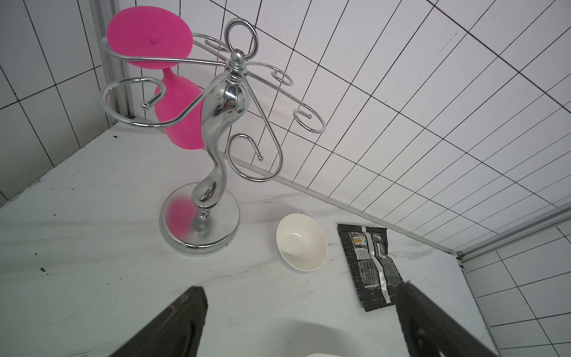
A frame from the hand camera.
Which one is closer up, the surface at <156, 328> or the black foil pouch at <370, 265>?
surface at <156, 328>
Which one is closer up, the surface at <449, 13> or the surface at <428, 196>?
surface at <449, 13>
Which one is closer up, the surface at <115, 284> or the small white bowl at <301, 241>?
surface at <115, 284>
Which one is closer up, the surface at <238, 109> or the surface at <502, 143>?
surface at <238, 109>
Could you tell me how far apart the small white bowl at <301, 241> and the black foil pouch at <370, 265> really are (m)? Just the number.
0.199
